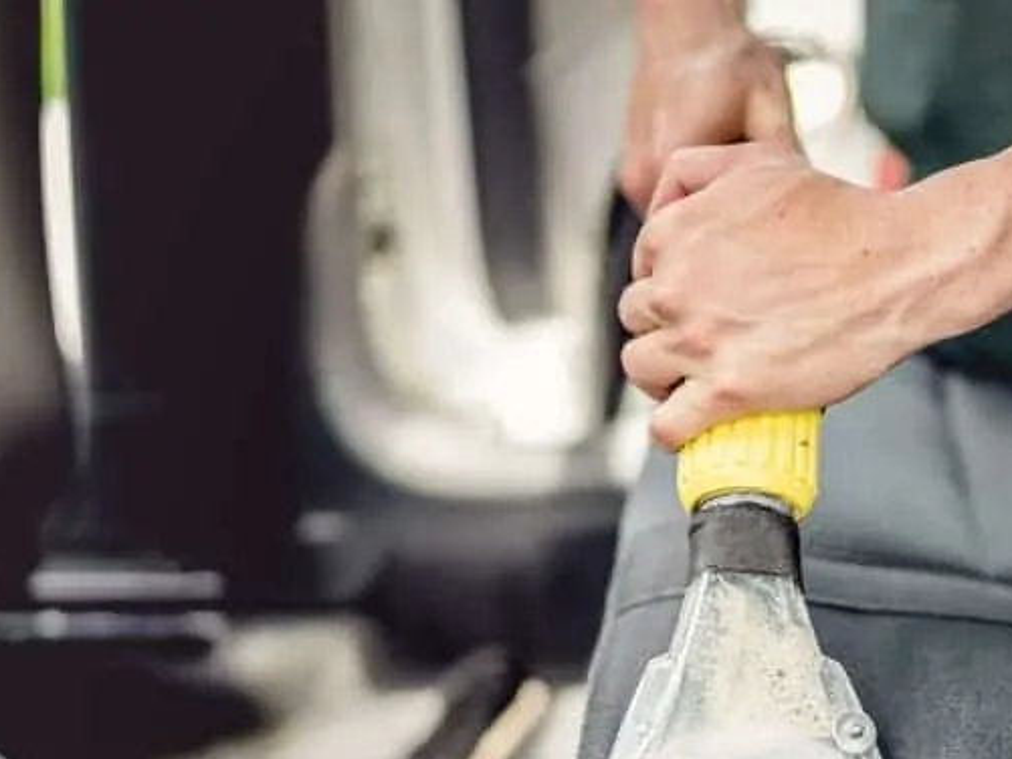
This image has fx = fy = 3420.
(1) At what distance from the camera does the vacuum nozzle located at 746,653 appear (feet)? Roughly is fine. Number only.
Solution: 4
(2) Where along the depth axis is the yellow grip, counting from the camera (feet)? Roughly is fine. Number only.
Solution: 4
